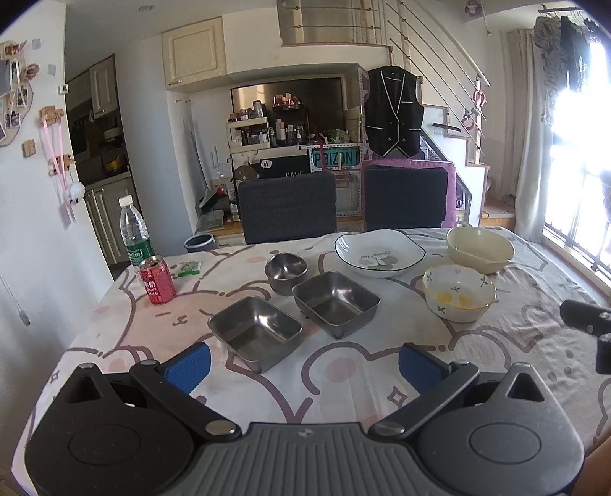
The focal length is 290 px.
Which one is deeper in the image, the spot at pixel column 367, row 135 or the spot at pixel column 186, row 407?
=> spot at pixel column 367, row 135
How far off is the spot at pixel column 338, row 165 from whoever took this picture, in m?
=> 2.1
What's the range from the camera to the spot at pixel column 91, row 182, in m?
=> 2.1
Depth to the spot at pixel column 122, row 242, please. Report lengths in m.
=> 2.3
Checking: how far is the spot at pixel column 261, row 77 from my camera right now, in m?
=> 1.9
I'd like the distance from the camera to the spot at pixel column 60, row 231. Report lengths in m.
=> 0.8
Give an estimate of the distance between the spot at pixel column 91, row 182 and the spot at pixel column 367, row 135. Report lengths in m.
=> 2.6
